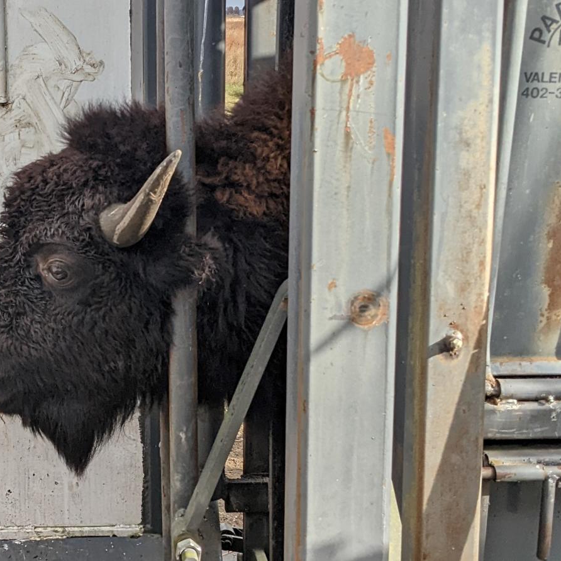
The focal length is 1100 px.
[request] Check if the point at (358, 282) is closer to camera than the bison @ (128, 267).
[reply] yes
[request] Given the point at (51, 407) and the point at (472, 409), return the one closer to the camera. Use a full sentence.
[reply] Looking at the point at (51, 407) and the point at (472, 409), the camera sits closer to the point at (472, 409).
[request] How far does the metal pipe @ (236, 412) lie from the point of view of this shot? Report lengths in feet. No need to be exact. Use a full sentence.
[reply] In this image, the depth of the metal pipe @ (236, 412) is roughly 6 feet.
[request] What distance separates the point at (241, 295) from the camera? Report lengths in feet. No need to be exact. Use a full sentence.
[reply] Seen from the camera, the point at (241, 295) lies at a depth of 6 feet.
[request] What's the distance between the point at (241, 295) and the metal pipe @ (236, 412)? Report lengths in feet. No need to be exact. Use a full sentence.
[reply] The metal pipe @ (236, 412) lies at a distance from the point at (241, 295) of about 1 foot.
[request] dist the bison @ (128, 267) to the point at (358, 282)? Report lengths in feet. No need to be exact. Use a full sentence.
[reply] The real-world distance between the bison @ (128, 267) and the point at (358, 282) is approximately 2 feet.
